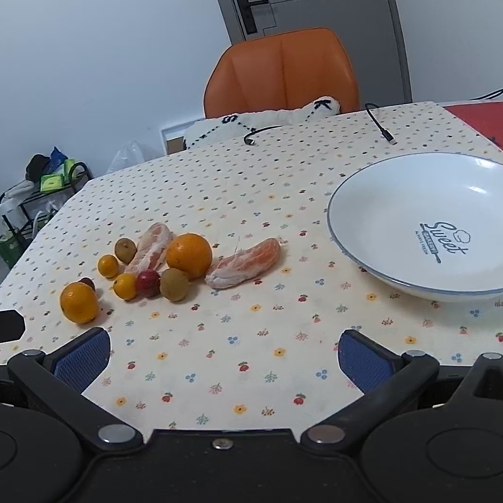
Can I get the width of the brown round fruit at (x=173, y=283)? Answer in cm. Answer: 2.6 centimeters
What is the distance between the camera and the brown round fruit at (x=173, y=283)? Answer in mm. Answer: 302 millimeters
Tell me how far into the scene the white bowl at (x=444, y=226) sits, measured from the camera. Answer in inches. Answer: 10.8 inches
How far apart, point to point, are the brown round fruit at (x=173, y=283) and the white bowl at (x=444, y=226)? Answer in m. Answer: 0.246 meters
